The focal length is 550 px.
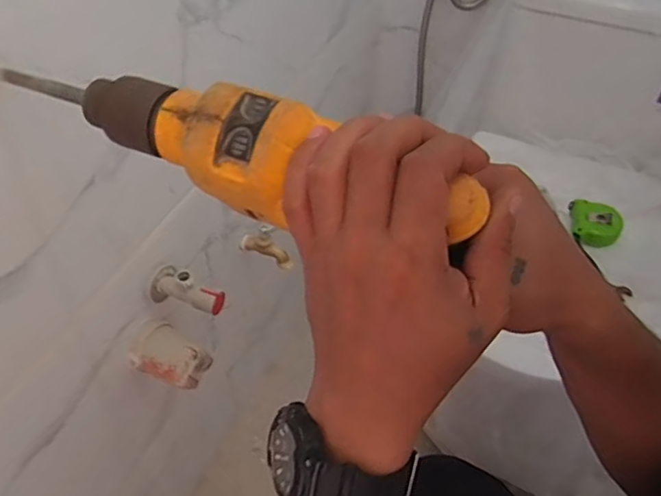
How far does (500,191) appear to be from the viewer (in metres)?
0.259

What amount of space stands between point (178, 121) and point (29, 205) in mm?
220

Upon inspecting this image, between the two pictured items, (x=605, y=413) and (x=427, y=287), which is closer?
(x=427, y=287)

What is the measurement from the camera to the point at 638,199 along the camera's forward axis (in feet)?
2.626

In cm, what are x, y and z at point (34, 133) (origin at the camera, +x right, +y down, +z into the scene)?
(-22.1, -8.6, 41.3)

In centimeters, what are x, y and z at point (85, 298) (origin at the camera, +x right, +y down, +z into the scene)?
(-23.9, 4.9, 53.8)

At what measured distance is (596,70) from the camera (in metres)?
0.851

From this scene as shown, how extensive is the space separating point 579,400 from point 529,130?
690 millimetres

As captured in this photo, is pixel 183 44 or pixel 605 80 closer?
pixel 183 44

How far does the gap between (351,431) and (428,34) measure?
36.79 inches

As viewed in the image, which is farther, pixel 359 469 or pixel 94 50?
pixel 94 50

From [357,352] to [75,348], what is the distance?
398 mm

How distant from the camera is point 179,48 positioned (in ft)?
1.767

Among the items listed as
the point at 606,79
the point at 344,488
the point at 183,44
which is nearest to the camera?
the point at 344,488

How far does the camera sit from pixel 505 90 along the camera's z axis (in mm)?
947

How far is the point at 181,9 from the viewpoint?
53.0 centimetres

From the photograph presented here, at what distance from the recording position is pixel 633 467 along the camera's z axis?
0.393m

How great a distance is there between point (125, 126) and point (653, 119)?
0.836 meters

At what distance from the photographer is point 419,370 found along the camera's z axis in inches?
9.44

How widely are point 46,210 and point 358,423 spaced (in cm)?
33.4

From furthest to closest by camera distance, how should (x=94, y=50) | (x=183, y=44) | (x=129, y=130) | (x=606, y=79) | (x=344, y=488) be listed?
(x=606, y=79) → (x=183, y=44) → (x=94, y=50) → (x=129, y=130) → (x=344, y=488)

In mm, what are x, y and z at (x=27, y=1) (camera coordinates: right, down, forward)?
(-208, -169, 379)

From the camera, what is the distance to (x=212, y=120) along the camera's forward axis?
0.270 m
